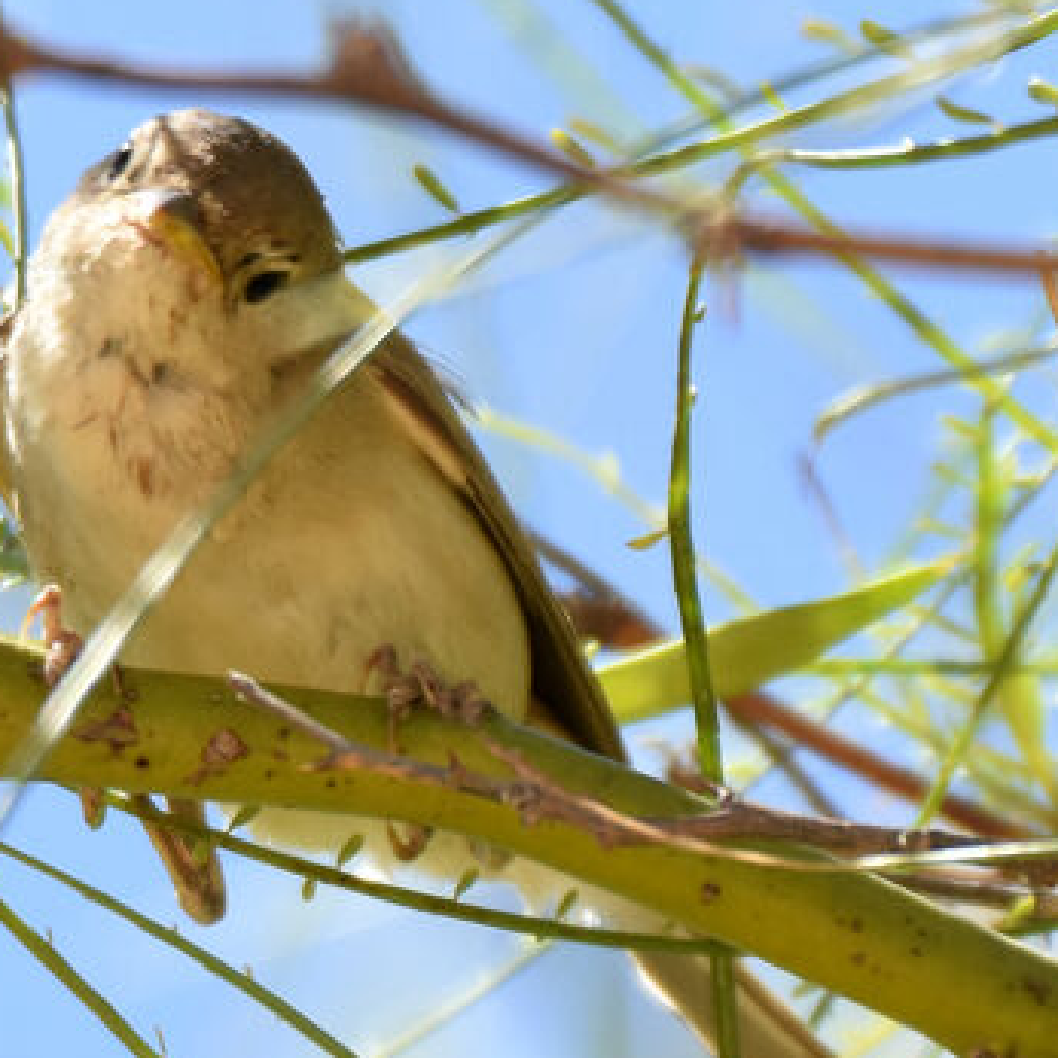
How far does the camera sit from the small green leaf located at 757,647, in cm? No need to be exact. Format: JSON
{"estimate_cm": 42}

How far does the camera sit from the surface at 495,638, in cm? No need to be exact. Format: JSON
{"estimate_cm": 53}

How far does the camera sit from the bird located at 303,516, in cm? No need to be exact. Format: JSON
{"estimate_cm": 51}

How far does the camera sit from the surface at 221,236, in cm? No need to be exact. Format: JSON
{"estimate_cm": 52}

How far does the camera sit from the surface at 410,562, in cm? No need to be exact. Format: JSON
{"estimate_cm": 52}

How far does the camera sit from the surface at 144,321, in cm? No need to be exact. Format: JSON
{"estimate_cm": 51}

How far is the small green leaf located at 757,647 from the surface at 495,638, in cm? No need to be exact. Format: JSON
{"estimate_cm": 12}

